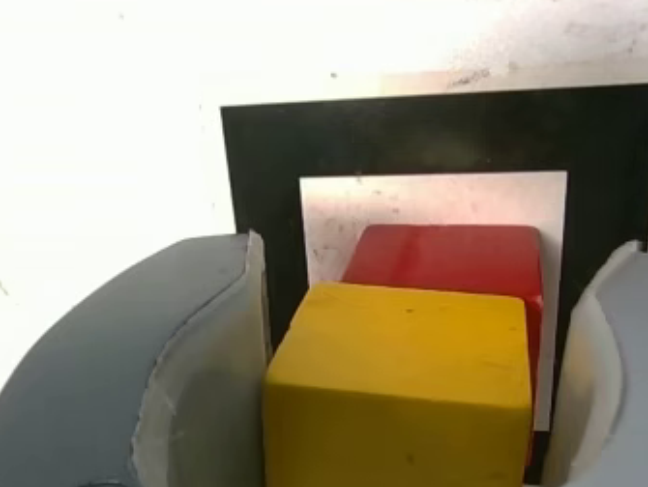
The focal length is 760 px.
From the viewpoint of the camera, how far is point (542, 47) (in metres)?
0.165

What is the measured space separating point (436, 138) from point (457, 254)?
28 mm

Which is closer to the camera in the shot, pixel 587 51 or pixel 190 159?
pixel 587 51

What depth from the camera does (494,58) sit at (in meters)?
0.168

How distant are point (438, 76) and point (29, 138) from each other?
106 mm

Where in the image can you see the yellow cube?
(399, 410)

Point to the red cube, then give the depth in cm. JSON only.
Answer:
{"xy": [447, 259], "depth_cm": 16.6}

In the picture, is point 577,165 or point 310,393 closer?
point 310,393

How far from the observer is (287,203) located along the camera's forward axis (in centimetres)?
19.0

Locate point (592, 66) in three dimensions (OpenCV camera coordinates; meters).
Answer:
(0.055, -0.036, 0.165)

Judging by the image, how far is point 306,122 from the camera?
181 mm

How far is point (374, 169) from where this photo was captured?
0.182 metres

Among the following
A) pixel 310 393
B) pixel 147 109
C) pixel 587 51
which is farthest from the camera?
pixel 147 109

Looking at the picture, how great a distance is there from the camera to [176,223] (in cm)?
19.8

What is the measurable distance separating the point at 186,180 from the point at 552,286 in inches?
3.67

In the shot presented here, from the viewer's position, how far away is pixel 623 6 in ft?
0.523

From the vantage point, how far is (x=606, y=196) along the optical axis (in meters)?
0.174

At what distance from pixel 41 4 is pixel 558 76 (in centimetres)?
12.1

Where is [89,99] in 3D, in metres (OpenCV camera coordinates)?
(-0.059, -0.036, 0.190)
